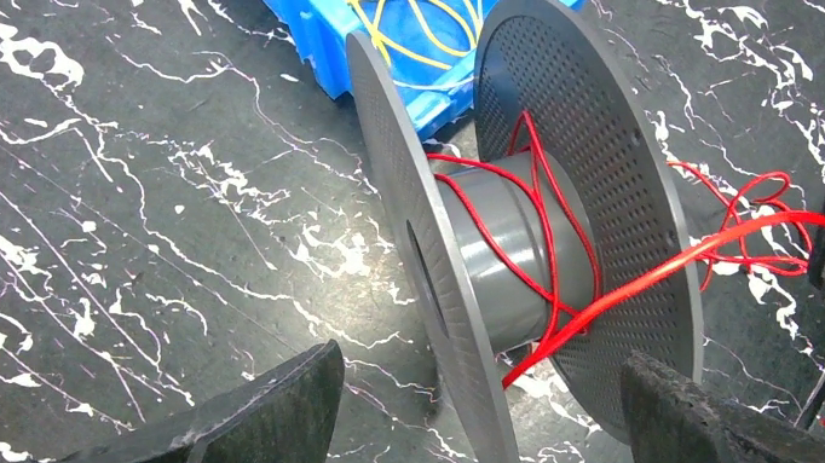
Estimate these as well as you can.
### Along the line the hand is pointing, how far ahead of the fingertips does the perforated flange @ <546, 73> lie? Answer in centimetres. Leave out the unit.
10

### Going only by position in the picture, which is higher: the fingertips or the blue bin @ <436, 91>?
the blue bin @ <436, 91>

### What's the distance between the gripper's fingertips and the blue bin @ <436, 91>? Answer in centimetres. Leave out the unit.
18

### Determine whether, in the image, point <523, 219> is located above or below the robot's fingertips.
above

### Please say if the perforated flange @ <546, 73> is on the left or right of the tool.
right

